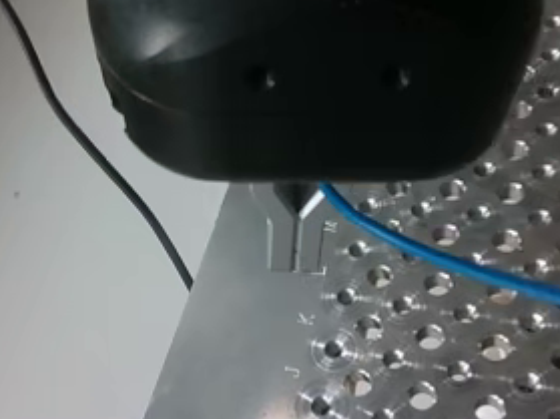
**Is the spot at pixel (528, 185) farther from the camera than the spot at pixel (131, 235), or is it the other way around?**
the spot at pixel (131, 235)

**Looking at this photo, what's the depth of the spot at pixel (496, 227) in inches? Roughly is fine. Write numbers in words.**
nine inches

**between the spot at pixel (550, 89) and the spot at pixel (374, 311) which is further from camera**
the spot at pixel (550, 89)

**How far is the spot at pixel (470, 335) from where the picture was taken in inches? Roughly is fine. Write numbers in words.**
eight inches

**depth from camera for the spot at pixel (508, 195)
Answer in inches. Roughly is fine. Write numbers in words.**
nine inches

